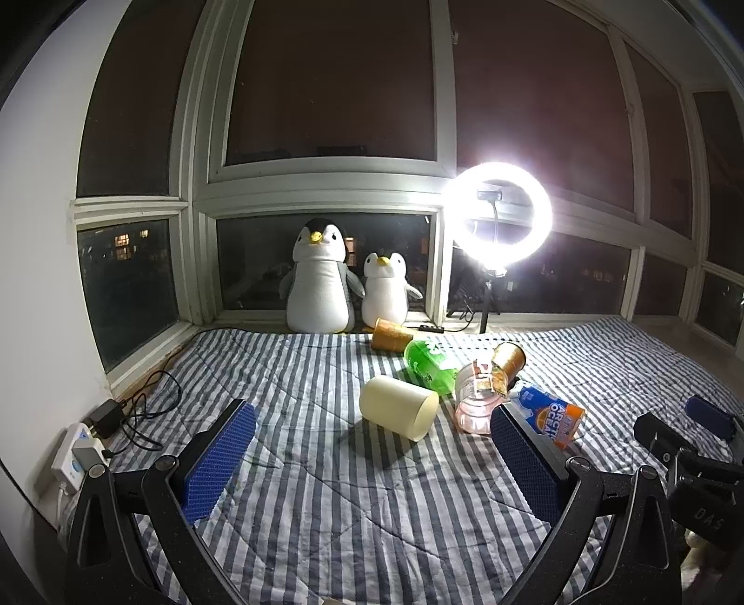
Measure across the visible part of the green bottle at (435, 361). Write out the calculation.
Actual size ~ 6.4 cm
Endpoints: (420, 377), (445, 352)
Apparent size = sqrt((445 - 420)**2 + (377 - 352)**2) = 35 px
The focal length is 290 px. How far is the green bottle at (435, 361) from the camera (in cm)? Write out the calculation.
Depth = focal length * actual size / apparent size = 290 * 6.4 / 35 = 53.0 cm
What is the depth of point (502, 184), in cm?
68.2
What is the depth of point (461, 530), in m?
0.237
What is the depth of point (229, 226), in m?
0.775
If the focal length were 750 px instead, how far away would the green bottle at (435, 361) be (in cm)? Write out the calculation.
Depth = focal length * actual size / apparent size = 750 * 6.4 / 35 = 137.1 cm
